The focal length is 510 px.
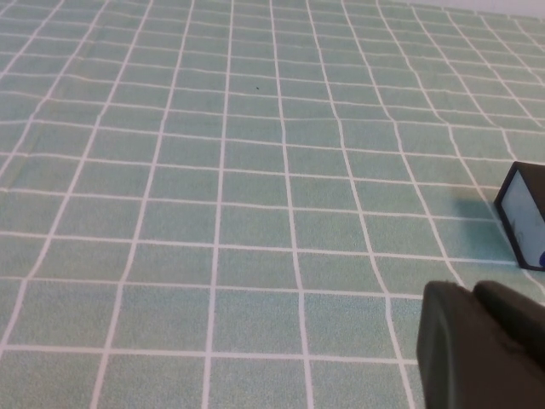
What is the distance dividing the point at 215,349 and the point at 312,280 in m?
0.07

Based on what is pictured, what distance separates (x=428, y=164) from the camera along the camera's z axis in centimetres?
41.1

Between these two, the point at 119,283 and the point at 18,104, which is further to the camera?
the point at 18,104

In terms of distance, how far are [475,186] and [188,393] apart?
26.7 centimetres

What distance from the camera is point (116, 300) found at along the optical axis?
0.28 m

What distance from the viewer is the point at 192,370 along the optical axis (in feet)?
0.81

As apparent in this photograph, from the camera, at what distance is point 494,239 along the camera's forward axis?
345 mm

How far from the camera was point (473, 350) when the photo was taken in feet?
0.26

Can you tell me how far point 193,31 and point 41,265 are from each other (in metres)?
0.37

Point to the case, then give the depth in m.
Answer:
(524, 217), 0.333 m

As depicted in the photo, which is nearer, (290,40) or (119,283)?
(119,283)

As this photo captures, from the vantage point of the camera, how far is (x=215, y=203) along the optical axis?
348 mm

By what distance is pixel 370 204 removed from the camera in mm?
363

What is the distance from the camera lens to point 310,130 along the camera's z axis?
435mm

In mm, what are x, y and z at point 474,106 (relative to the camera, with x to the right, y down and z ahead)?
(197, -100, 496)

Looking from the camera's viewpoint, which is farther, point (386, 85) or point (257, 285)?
point (386, 85)

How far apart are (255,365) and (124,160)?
0.634ft

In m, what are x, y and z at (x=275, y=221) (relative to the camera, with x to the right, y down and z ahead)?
(0.004, 0.007, 0.339)
